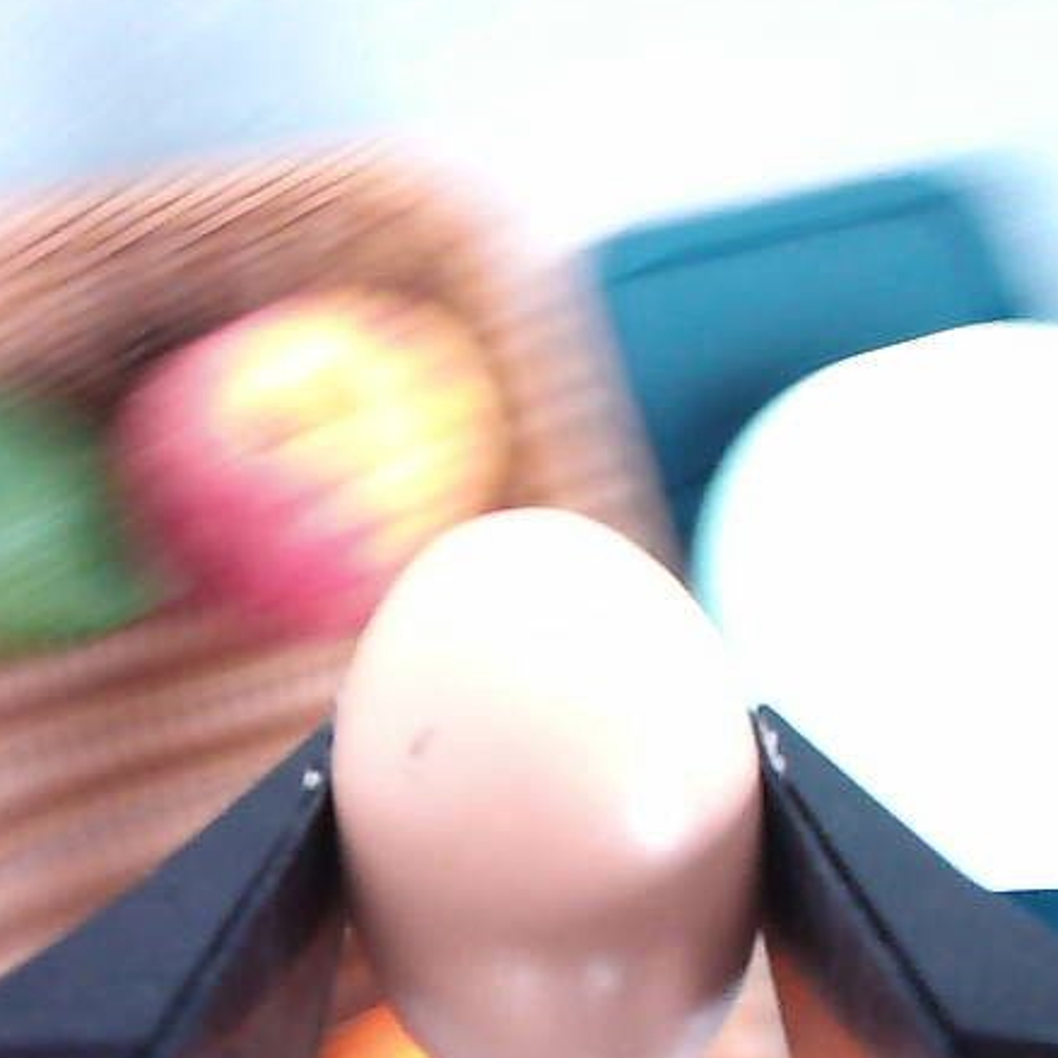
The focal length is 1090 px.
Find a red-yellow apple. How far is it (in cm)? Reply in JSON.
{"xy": [324, 435], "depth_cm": 23.3}
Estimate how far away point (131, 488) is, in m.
0.255
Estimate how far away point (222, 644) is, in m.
0.283
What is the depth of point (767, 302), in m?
0.361
